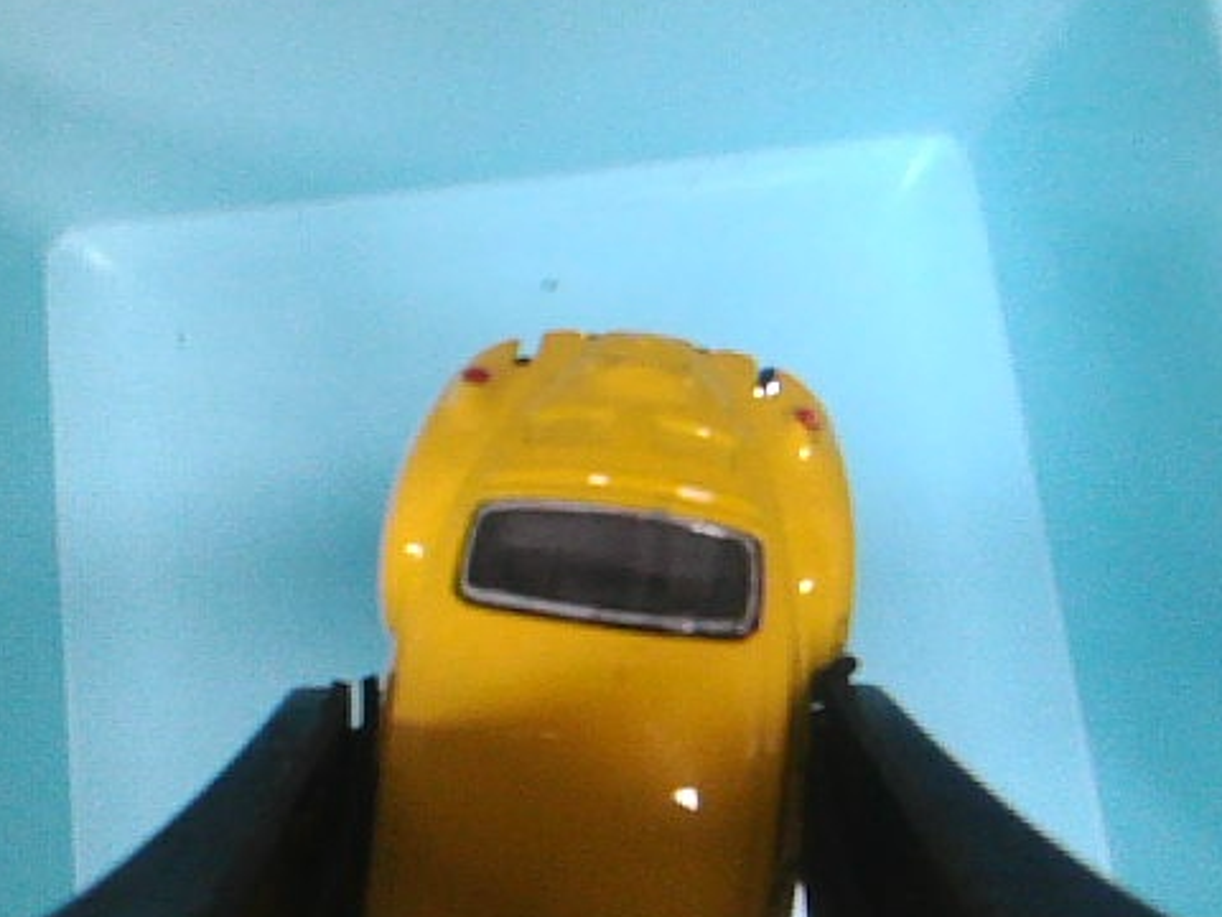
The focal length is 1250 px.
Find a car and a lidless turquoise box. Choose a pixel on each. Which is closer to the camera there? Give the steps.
Car: at (617, 538), depth ≈ 10.9 cm
Lidless turquoise box: at (148, 217), depth ≈ 29.8 cm
Comparison: 10.9 < 29.8
Closer to the camera: car
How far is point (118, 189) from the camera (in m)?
0.282
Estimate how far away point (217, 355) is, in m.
0.295
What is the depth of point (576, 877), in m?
0.104
